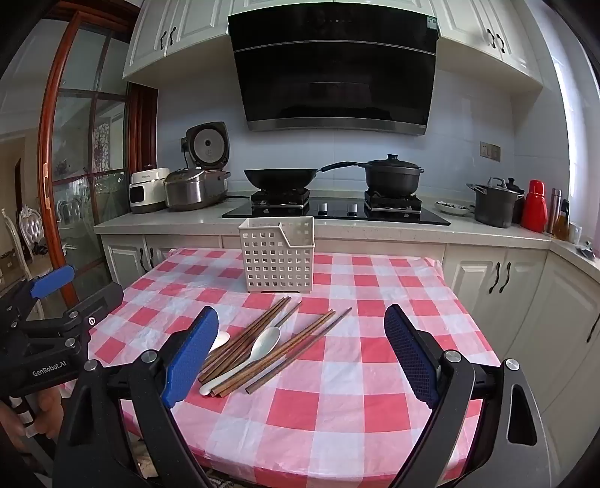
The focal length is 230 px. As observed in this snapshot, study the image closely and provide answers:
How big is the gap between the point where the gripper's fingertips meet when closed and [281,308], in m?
0.315

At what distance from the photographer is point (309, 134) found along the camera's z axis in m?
1.127

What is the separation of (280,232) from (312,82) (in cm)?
83.3

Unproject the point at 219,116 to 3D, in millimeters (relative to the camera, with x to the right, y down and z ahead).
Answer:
(-484, -772, 1145)

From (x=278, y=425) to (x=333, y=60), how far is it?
1.167 metres

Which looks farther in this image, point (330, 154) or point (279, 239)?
point (330, 154)

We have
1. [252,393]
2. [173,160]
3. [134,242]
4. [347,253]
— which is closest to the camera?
[252,393]

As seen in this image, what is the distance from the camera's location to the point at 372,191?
2.922ft

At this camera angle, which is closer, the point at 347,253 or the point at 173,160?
the point at 347,253

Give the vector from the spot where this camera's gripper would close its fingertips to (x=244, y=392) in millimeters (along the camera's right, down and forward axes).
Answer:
(-75, 151, 123)

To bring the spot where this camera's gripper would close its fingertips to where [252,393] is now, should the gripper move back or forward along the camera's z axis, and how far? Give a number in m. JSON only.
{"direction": "forward", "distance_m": 0.123}

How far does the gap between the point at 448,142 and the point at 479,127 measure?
0.885ft

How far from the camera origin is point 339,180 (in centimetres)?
119.7

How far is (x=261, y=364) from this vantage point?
29.1cm

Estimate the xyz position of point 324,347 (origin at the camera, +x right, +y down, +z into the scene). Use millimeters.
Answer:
(37, 154, 335)

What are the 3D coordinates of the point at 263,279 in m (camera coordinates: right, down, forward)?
(-0.079, 0.064, 0.478)

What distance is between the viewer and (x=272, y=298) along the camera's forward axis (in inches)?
18.55

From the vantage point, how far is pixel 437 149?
3.423 ft

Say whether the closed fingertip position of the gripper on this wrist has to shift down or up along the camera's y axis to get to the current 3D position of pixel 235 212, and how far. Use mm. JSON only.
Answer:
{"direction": "up", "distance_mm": 170}

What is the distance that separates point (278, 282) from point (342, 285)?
0.486ft

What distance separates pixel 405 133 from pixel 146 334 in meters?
1.348

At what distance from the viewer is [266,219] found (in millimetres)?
514

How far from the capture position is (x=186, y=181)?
0.894 m

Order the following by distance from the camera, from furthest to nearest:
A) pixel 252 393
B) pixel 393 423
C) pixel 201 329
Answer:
pixel 252 393, pixel 393 423, pixel 201 329

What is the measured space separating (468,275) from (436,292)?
0.350 metres

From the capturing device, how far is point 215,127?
1044mm

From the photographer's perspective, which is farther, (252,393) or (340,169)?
(340,169)
